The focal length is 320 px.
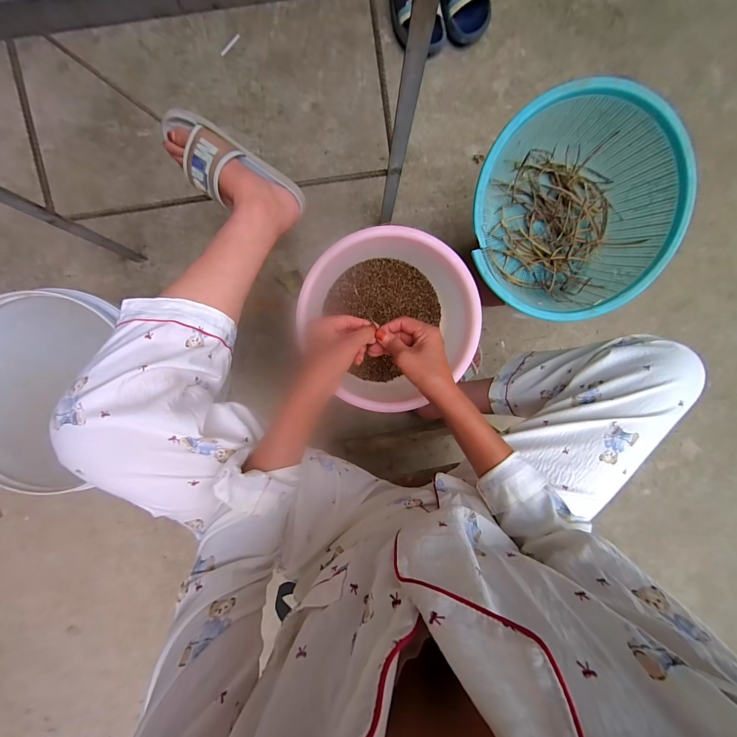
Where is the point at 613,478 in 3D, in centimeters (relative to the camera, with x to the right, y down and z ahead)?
(34.0, 15.3, 44.2)

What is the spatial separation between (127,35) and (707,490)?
1869mm

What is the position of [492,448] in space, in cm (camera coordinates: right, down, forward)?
(15.1, 9.8, 38.7)

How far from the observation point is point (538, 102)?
448 millimetres

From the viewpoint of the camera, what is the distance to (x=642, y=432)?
1.423 feet

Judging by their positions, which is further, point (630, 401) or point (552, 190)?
point (552, 190)

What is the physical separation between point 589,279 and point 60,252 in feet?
3.835

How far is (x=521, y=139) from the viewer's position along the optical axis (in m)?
0.506

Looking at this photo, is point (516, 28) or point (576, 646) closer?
point (576, 646)

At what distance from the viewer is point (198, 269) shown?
42.8 cm

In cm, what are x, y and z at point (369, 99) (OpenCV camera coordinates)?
(0.3, -66.4, 78.7)

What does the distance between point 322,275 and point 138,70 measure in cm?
77.3

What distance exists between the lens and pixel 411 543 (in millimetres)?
270

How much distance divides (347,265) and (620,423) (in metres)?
0.471

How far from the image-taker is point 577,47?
2.513ft

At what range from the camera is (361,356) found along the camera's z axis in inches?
17.04

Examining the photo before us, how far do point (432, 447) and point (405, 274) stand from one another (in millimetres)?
493

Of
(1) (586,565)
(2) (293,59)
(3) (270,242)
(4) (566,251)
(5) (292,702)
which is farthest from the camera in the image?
(2) (293,59)

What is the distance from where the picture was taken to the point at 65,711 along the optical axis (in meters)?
0.839

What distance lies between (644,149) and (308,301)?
1.886 feet

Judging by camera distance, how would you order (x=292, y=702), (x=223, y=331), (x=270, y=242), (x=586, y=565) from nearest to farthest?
(x=292, y=702) → (x=586, y=565) → (x=223, y=331) → (x=270, y=242)

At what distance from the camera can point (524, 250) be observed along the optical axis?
595 millimetres

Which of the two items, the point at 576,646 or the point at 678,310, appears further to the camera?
the point at 678,310
